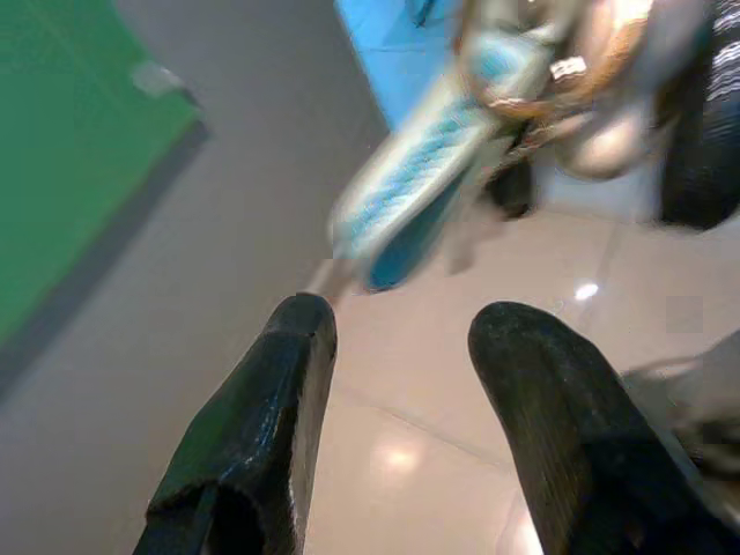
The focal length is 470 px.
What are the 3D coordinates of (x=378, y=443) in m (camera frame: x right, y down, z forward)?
(0.010, 0.311, 0.892)

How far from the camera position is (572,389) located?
0.067m

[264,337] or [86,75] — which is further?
[86,75]

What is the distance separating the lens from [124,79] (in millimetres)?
569

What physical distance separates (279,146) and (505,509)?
737 mm

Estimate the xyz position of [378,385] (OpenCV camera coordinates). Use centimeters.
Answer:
(1.1, 21.1, 94.1)

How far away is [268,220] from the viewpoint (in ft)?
2.768

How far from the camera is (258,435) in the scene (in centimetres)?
6.0

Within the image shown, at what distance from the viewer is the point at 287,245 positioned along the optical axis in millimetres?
892

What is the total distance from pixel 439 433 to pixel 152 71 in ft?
2.427

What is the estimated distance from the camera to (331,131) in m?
0.912

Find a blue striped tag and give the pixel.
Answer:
[428,185]

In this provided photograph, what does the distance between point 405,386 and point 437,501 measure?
0.696 ft

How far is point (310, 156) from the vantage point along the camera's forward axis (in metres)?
0.884

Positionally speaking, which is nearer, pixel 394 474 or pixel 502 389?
pixel 502 389

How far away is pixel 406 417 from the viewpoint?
899 mm

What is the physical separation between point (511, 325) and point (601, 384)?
0.083 feet

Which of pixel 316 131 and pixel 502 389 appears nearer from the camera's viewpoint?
pixel 502 389
